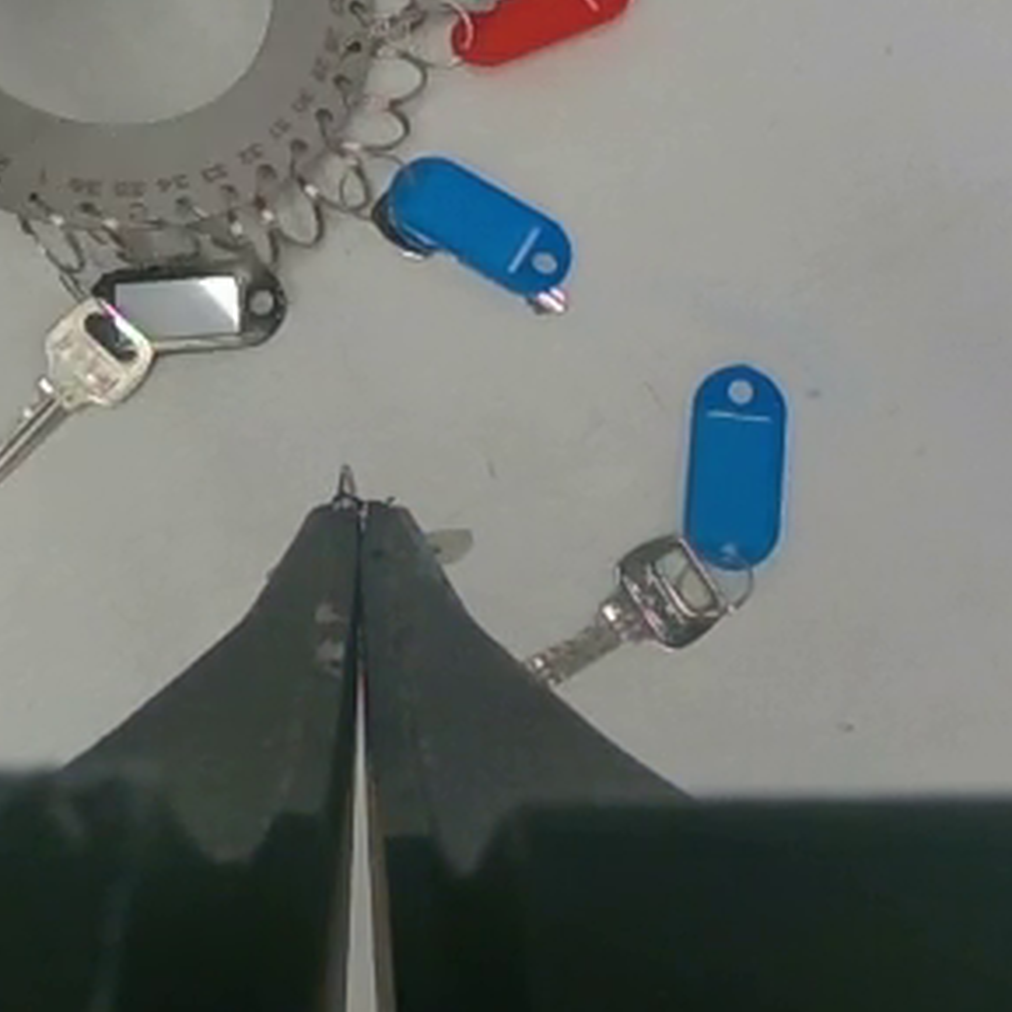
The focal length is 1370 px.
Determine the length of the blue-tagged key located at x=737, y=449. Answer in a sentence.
At its longest, the blue-tagged key located at x=737, y=449 measures roughly 48 millimeters.

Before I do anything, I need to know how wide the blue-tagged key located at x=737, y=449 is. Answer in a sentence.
The breadth of the blue-tagged key located at x=737, y=449 is about 22 millimeters.

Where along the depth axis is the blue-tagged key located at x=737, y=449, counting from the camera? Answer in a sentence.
The blue-tagged key located at x=737, y=449 appears at a camera distance of 321 millimeters.

